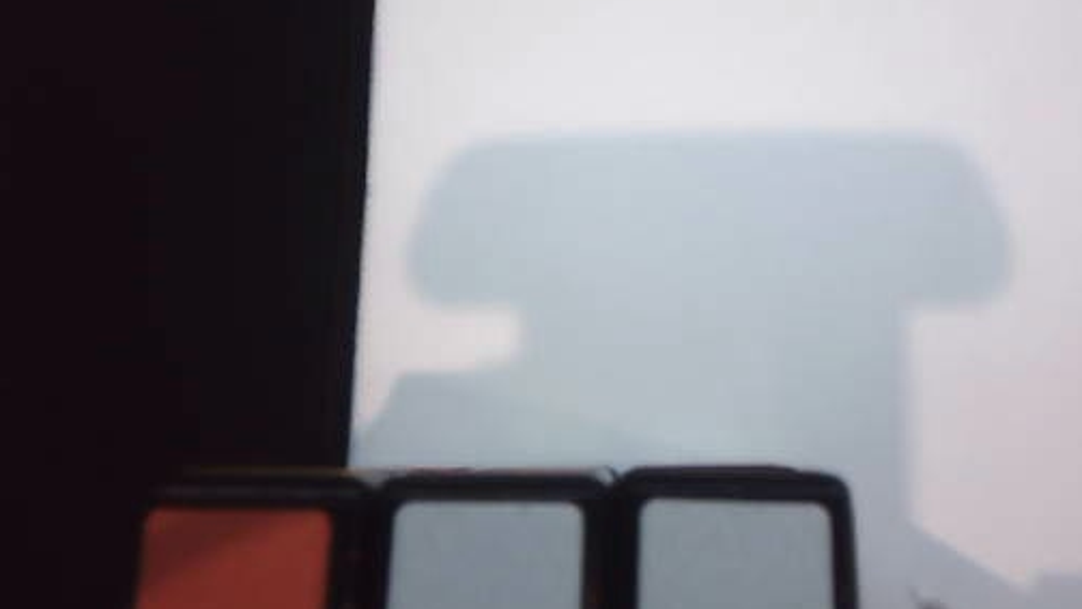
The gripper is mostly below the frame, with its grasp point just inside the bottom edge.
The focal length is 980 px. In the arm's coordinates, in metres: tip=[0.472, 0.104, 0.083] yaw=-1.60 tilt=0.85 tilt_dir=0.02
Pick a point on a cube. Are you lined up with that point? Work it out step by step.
Cube: at (495, 599)
Where the gripper would land, going straight down: (533, 601)
Offset right in the image: about 0.000 m
Offset up in the image: about 0.002 m
Image right, in the arm's axes = (cos(yaw), sin(yaw)) = (cos(-1.60), sin(-1.60)) = (-0.029, -1.000)
Image up, in the arm's axes = (-sin(yaw), cos(yaw)) = (1.000, -0.029)
Move = offset right * image right + offset up * image up = 0.000 * (-0.029, -1.000) + 0.002 * (1.000, -0.029) = (0.002, 0.000) m
Goal = tip + move = (0.472, 0.104) + (0.002, 0.000) = (0.474, 0.104) m
Distance to move = sqrt(0.002^2 + 0.000^2) = 0.002 m
Lined up (within 0.02 m)? 0.002 < 0.02, so yes
